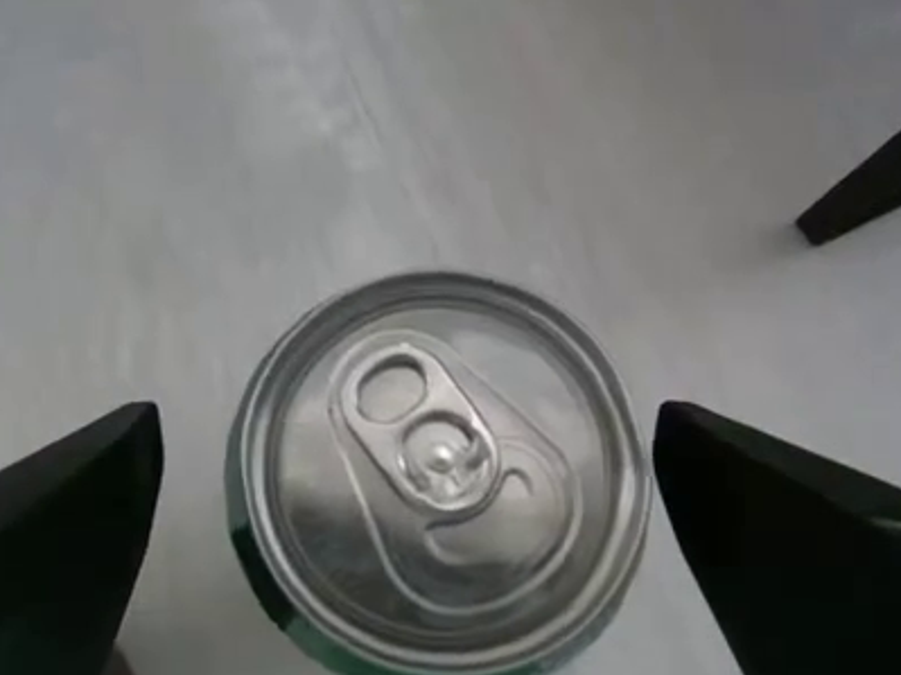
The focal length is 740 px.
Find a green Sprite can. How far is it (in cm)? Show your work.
Location: (441, 470)
Endpoints: (237, 555), (634, 423)
Size in pixels = sqrt((634 - 237)^2 + (555 - 423)^2) = 418 px
Actual size ≈ 5.7 cm
Distance = focal length * actual size / size in pixels = 740 * 5.7 / 418 = 10.1 cm
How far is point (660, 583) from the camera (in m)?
0.21
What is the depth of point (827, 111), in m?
0.25
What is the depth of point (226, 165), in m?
0.26
